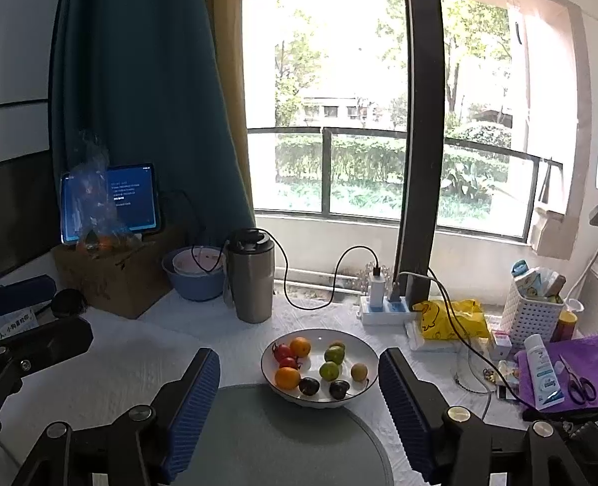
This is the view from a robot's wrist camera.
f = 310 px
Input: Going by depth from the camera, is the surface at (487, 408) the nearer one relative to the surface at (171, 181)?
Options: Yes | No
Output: Yes
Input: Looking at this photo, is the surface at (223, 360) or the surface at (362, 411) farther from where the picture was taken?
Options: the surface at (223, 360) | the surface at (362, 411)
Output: the surface at (223, 360)
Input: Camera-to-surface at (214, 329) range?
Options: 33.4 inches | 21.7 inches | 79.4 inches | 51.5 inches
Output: 21.7 inches
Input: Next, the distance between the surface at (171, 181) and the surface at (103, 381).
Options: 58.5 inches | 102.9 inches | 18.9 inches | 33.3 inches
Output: 18.9 inches
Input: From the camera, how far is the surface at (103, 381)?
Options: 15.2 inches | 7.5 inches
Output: 15.2 inches
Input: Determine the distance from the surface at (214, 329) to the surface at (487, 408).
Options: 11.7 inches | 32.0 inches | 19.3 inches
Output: 19.3 inches
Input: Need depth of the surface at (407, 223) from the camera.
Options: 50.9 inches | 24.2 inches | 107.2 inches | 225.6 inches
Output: 24.2 inches
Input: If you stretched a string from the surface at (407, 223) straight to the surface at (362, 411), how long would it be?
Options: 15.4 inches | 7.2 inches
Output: 15.4 inches
